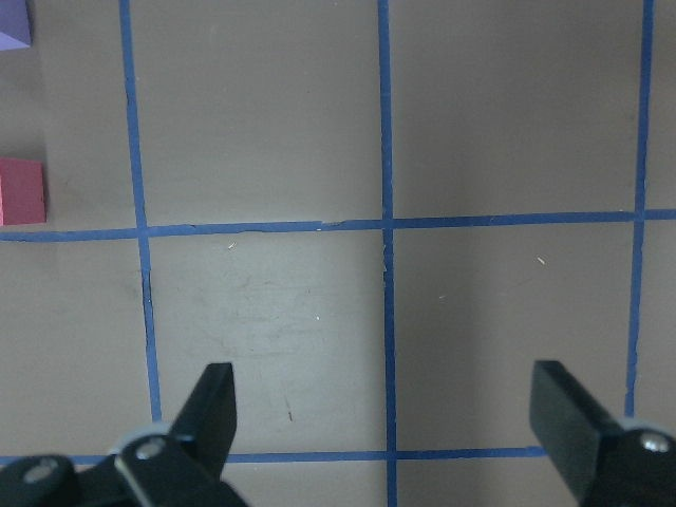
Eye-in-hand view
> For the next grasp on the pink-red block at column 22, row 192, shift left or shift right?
left
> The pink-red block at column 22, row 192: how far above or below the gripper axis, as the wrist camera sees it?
up 1.2 inches
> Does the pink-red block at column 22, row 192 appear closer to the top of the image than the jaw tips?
yes
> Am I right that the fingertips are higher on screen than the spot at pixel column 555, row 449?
yes
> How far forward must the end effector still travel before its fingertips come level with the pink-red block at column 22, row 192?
about 11.8 inches
